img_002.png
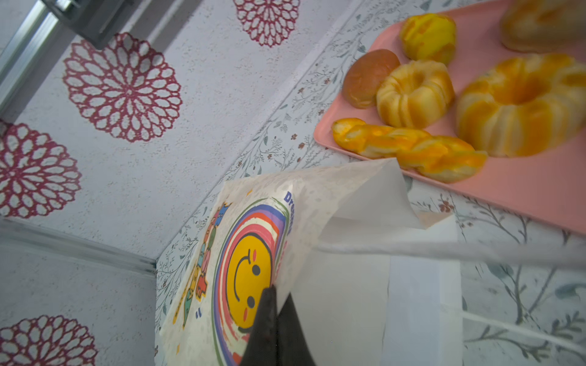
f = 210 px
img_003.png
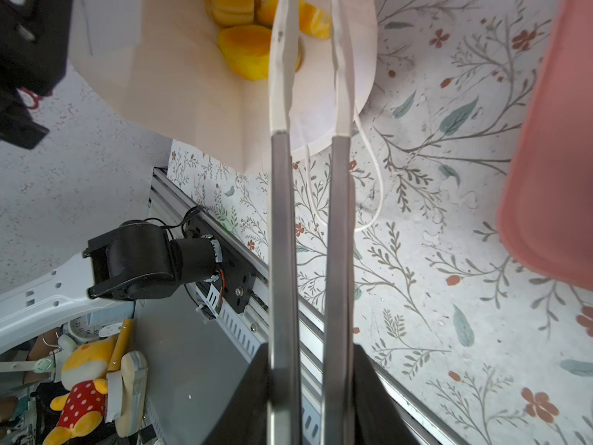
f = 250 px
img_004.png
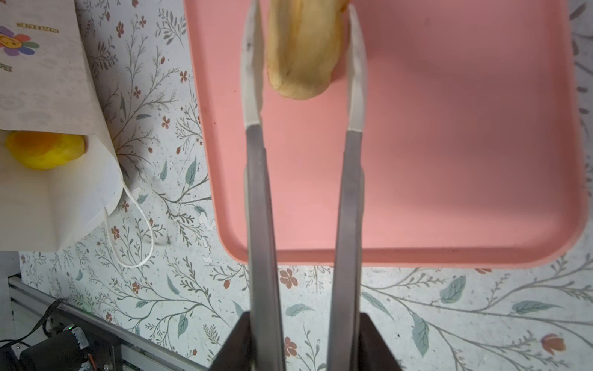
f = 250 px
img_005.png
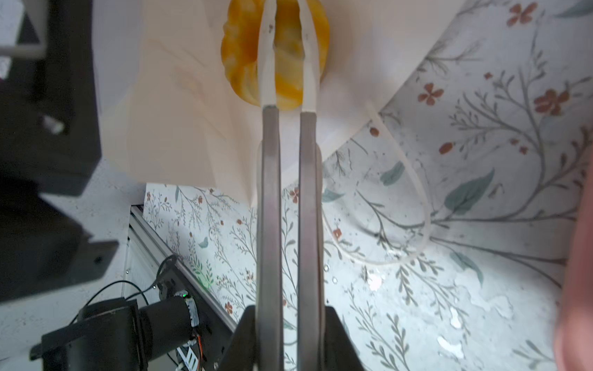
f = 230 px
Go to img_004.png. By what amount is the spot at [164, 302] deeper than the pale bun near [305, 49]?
The difference in camera distance, the spot at [164, 302] minus the pale bun near [305, 49], is 183 millimetres.
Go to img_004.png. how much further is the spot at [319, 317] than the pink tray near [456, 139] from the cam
From the camera, the spot at [319, 317] is more distant than the pink tray near [456, 139] by 62 millimetres.
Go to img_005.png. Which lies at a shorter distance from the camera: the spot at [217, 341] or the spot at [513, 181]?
Comparing how far the spot at [217, 341] and the spot at [513, 181] are from the camera, the nearer is the spot at [513, 181].
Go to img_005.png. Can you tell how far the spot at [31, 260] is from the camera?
The spot at [31, 260] lies at roughly 60 millimetres from the camera.
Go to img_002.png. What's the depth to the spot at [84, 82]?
The camera sees the spot at [84, 82] at a depth of 409 millimetres.
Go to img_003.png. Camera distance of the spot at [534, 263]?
The camera sees the spot at [534, 263] at a depth of 149 millimetres.
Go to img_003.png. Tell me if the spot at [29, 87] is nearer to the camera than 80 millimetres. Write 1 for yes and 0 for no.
0
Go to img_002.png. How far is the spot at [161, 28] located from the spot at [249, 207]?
The distance separating the spot at [161, 28] and the spot at [249, 207] is roughly 479 millimetres.
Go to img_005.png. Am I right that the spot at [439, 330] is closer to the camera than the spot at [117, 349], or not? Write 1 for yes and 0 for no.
1
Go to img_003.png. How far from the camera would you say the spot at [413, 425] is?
From where the picture was taken, the spot at [413, 425] is about 212 millimetres away.
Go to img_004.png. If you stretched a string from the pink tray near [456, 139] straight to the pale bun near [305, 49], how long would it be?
Taking depth into account, the pink tray near [456, 139] and the pale bun near [305, 49] are 111 millimetres apart.
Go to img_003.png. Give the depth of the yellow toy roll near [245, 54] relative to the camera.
The yellow toy roll near [245, 54] lies at roughly 268 millimetres from the camera.
